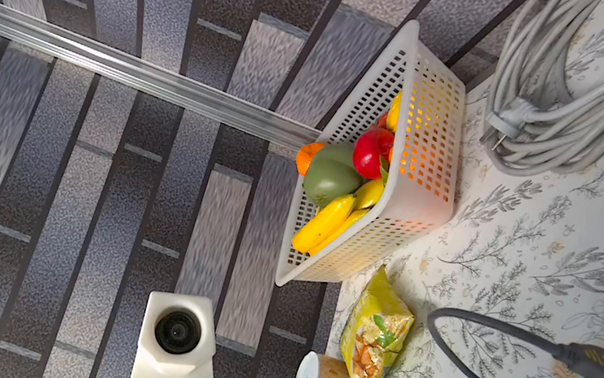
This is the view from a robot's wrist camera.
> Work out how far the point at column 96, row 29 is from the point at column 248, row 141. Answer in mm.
About 338 mm.
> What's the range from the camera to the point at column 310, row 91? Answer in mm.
About 825 mm.
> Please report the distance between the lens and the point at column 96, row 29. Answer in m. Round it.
About 0.78 m.
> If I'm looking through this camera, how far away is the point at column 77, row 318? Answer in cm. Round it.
About 67 cm.
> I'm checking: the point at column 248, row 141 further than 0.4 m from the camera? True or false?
True.
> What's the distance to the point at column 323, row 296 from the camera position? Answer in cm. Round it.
About 85 cm.
